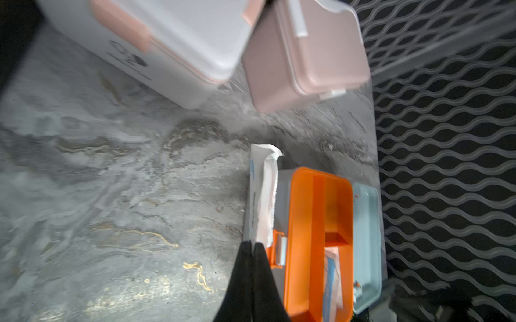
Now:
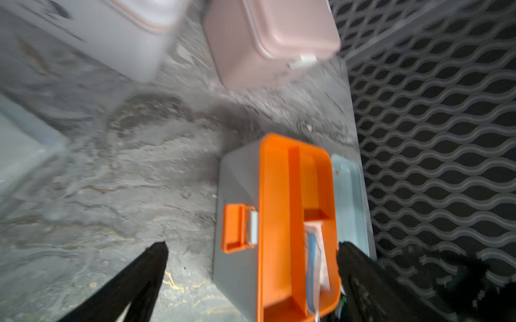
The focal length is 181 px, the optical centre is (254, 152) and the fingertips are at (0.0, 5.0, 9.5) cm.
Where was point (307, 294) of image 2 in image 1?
[323, 312]
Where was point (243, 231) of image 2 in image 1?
[273, 253]
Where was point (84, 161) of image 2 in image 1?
[143, 178]
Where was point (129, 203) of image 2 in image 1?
[175, 214]
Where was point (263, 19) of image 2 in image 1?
[302, 65]
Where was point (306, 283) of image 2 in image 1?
[323, 302]
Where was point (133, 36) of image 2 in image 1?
[194, 84]
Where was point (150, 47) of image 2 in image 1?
[206, 91]
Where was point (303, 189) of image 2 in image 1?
[325, 215]
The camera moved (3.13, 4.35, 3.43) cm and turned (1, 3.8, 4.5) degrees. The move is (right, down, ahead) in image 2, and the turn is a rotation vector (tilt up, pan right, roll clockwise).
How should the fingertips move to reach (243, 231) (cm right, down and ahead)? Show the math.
Same point in image 1: (273, 253)
Lens distortion: small
Corrected for the turn = (273, 253) rotated by (-1, -3.8, -4.5) degrees = (269, 255)
Shift in x = 269 - 243 = 26 px
Pixels from centre = 269 - 254 = 15 px
Depth = (focal length * move right - pixels from centre * move ahead) / shift = (181 * 3.13 - 15 * 3.43) / 26 = (566.53 - 51.45) / 26 = 515.08 / 26 = 19.8 cm
Right of the camera ≈ -1.1 cm
Down from the camera ≈ 8.1 cm
From the fingertips = (right, down, depth) - fingertips = (-1.1, 8.1, 19.8) - (0.0, 5.0, 9.5) = (-1.1, 3.1, 10.3) cm
Is that point where the fingertips would close? no
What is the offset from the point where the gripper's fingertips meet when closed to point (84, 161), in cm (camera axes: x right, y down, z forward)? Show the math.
Same point in image 1: (143, 178)
Lens distortion: small
Corrected for the turn = (143, 178) rotated by (-1, -3.8, -4.5) degrees = (128, 192)
Shift in x = 128 - 84 = 44 px
Pixels from centre = 128 - 254 = -126 px
Depth = (focal length * move right - pixels from centre * move ahead) / shift = (181 * 3.13 - (-126) * 3.43) / 44 = (566.53 - (-432.18)) / 44 = 998.71 / 44 = 22.7 cm
Right of the camera = (x - centre x) * depth / focal length = (84 - 254) * 22.7 / 181 = -21.3 cm
Down from the camera = (y - centre y) * depth / focal length = (161 - 152) * 22.7 / 181 = 1.1 cm
From the fingertips = (right, down, depth) - fingertips = (-21.3, 1.1, 22.7) - (0.0, 5.0, 9.5) = (-21.3, -3.9, 13.2) cm
Is that point where the fingertips would close? no
